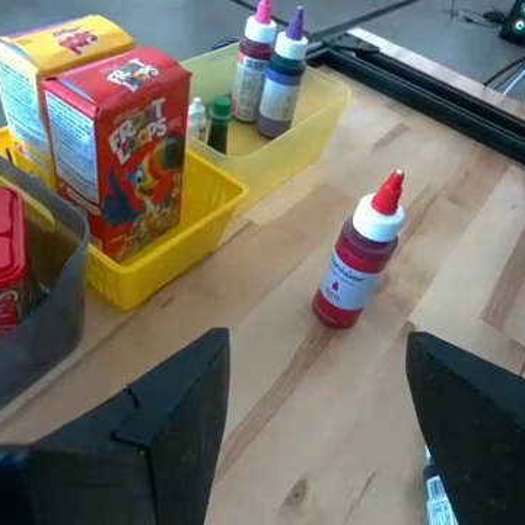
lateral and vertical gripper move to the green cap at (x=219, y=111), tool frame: Left 2.2 inches and up 1.7 inches
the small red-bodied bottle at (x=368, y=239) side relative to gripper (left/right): Right
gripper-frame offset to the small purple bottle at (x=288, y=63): Left 0.1 inches, up 3.2 inches and forward 14.0 inches
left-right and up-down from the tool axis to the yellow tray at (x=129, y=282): Left 3.7 inches and down 1.7 inches
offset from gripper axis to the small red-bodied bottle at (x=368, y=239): Right 1.6 inches and down 0.9 inches
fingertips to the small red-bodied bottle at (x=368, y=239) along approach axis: 6.4 inches
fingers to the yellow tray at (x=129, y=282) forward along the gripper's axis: 6.0 inches
